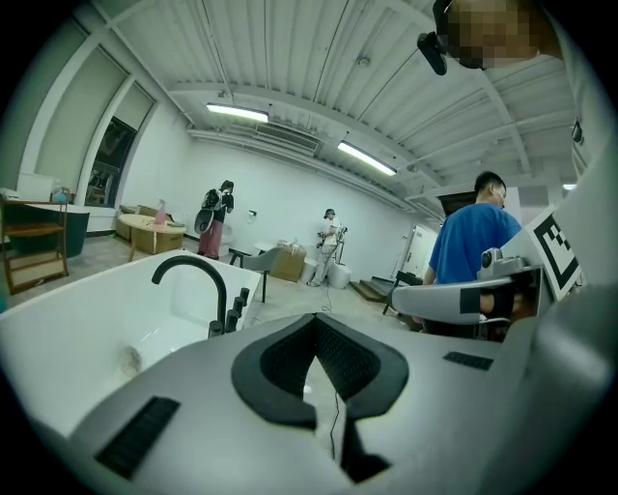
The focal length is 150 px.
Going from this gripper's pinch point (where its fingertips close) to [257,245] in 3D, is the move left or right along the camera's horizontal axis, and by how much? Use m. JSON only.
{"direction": "left", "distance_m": 0.998}

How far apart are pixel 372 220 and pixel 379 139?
224.2 centimetres

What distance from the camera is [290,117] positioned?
210.9cm

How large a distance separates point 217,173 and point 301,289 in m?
3.17

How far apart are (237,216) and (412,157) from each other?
371.1 cm

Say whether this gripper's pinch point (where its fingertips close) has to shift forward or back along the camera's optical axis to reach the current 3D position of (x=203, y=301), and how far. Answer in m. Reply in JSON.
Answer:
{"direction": "forward", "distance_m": 0.806}

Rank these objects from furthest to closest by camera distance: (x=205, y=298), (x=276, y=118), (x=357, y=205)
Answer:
(x=357, y=205), (x=276, y=118), (x=205, y=298)

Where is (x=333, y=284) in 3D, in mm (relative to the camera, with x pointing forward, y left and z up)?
(3171, -519, -901)

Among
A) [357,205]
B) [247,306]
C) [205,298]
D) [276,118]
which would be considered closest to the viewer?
[247,306]

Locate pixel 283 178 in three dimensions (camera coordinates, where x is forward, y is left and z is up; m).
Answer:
(3.203, 0.628, 1.542)

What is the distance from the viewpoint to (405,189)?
3.25m

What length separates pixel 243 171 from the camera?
299.9 cm

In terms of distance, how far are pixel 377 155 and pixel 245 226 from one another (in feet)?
10.36

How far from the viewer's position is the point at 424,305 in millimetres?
92

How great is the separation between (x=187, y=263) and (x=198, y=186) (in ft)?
12.03

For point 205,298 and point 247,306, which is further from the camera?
point 205,298

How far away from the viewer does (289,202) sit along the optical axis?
3291mm

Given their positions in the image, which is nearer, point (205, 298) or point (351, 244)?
point (205, 298)

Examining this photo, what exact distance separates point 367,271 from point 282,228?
2.59 meters

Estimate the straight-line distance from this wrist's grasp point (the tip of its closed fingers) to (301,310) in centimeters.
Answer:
188.8

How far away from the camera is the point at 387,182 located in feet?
10.74

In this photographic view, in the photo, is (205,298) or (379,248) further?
(379,248)

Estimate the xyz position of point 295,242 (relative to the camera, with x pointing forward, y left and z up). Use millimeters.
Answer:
(3105, 309, 49)

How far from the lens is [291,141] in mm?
2522

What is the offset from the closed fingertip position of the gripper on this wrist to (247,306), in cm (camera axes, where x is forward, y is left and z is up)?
(53.6, 31.2, -25.0)

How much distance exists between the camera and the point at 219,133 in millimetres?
2387

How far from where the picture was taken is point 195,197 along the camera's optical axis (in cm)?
279.4
